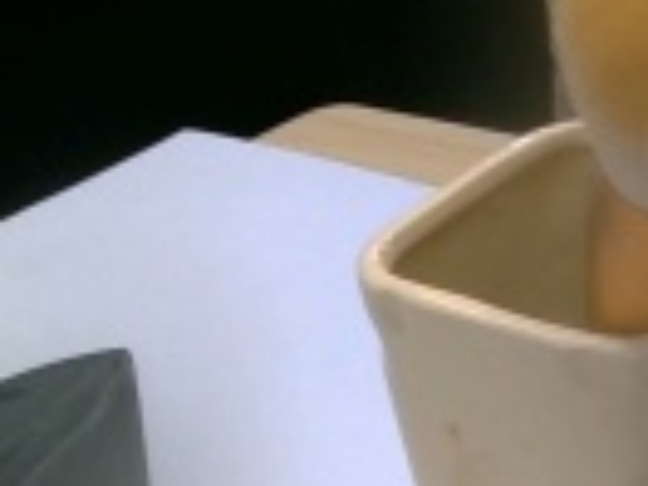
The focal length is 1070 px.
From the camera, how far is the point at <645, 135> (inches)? 5.2
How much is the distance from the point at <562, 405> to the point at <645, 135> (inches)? 2.5
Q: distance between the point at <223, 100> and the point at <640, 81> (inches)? 40.6
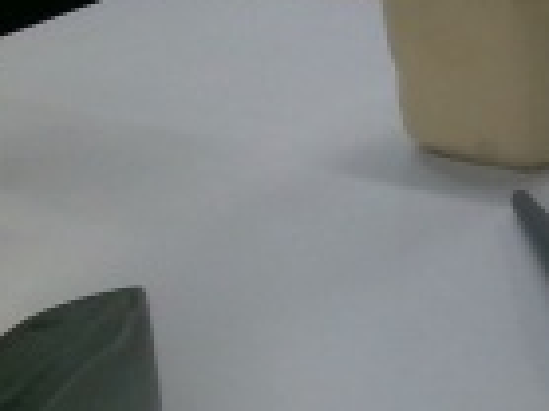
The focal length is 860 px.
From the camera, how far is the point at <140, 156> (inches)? 17.4
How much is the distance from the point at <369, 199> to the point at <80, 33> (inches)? 14.2
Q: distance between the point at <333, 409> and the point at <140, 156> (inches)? 8.8
